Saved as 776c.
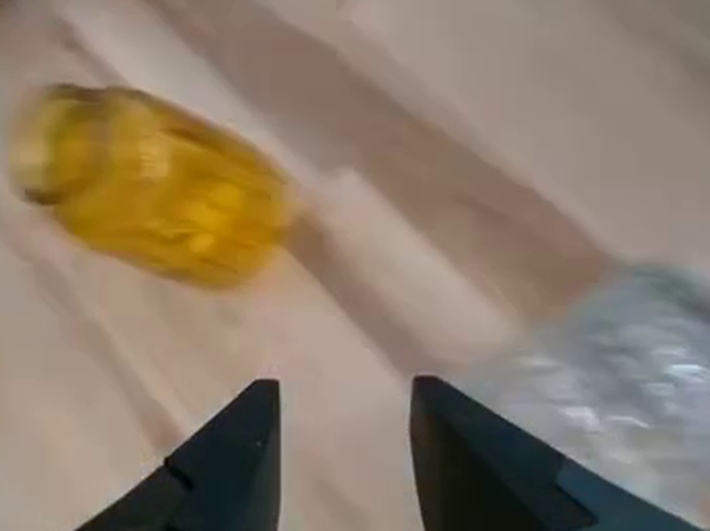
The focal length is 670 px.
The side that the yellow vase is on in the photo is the left.
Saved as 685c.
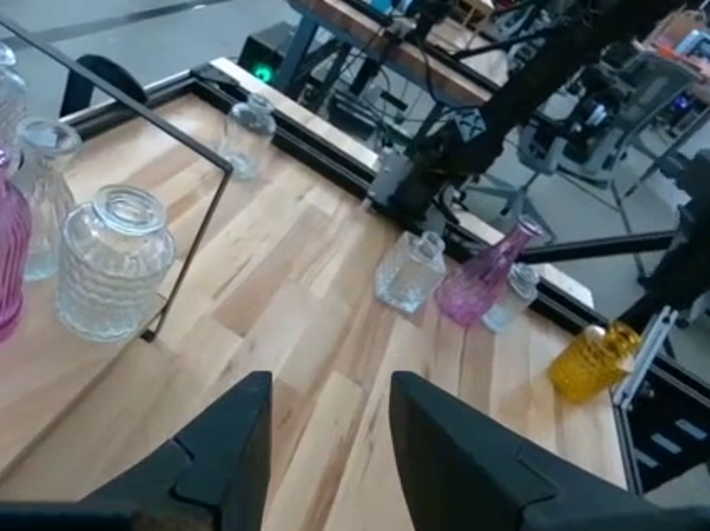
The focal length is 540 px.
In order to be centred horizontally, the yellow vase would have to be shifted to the left.
